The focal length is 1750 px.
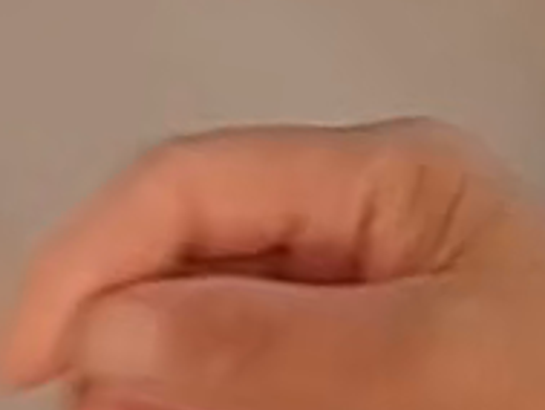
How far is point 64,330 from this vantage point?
0.28 meters

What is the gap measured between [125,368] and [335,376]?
0.04m

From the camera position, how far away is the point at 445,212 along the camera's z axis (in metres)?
0.29

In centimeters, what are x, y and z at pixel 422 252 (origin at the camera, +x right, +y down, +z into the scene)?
(2.5, 0.8, 28.8)

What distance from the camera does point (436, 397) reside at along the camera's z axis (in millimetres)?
270

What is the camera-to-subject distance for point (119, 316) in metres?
0.29

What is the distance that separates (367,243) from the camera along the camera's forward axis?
28.9 centimetres

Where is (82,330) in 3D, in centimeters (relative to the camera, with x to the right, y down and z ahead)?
(-3.1, 2.0, 28.5)

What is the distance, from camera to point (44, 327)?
280mm

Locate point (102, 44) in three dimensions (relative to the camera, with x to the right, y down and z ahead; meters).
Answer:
(-0.179, -0.169, 1.847)

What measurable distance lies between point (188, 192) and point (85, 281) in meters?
0.02

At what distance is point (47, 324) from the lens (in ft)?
0.92

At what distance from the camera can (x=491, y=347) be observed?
0.891ft

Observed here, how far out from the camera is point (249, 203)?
0.955ft

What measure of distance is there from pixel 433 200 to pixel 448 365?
1.23 inches
